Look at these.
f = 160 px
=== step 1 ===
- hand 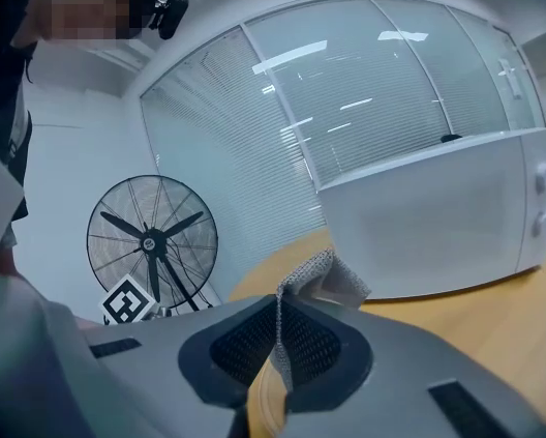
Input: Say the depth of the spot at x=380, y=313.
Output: ~23.5 cm
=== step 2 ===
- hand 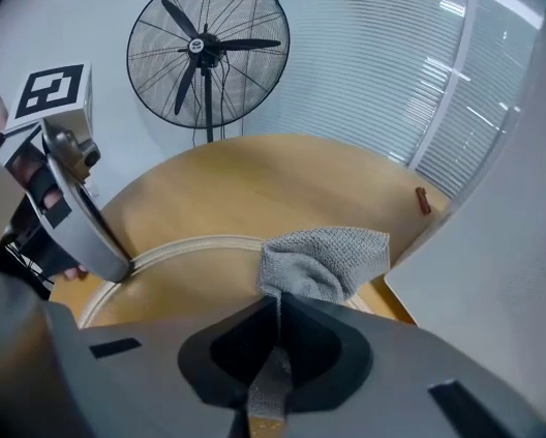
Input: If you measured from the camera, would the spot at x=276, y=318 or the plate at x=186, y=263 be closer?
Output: the spot at x=276, y=318
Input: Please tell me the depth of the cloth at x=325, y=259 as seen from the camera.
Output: ~10.4 cm
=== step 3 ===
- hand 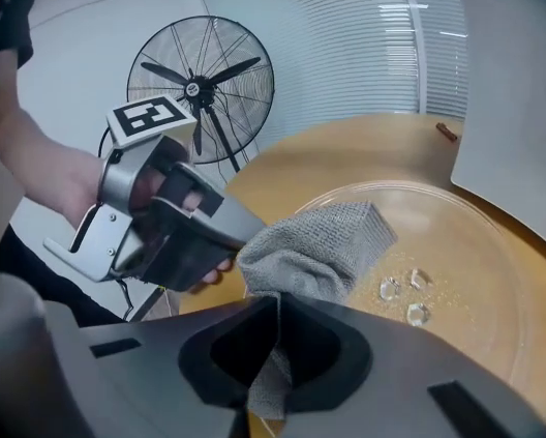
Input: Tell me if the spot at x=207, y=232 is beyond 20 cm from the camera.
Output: no
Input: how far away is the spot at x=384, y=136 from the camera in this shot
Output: ~30.3 cm
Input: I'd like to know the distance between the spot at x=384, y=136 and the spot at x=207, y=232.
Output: ~42.9 cm
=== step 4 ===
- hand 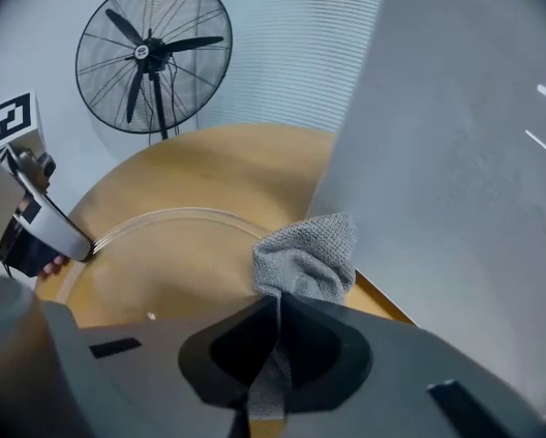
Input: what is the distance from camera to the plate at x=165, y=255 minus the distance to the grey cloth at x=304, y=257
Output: ~2.3 cm
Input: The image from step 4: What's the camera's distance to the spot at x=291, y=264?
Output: ~10.2 cm
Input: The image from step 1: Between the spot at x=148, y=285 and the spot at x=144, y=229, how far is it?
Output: ~31.1 cm
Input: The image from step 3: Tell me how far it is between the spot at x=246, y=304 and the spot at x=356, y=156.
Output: ~29.6 cm
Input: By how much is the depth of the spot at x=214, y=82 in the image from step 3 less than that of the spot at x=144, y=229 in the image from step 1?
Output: 13.4 cm
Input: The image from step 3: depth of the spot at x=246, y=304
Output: ~8.7 cm
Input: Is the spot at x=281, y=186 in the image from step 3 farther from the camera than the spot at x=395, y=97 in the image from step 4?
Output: yes
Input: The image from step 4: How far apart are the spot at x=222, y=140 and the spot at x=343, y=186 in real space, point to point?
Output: ~34.3 cm
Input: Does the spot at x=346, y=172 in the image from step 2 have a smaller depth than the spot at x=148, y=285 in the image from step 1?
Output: yes
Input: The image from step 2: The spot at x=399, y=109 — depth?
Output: ~44.6 cm
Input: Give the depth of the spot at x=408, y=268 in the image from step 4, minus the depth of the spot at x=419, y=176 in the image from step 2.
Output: -37.2 cm
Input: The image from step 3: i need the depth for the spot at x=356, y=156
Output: ~26.0 cm
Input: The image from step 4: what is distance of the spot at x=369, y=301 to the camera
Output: ~11.6 cm
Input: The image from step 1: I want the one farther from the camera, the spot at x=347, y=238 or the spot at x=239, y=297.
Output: the spot at x=239, y=297
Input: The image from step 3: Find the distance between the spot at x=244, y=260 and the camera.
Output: ~10.5 cm
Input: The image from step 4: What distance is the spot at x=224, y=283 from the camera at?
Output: ~11.5 cm
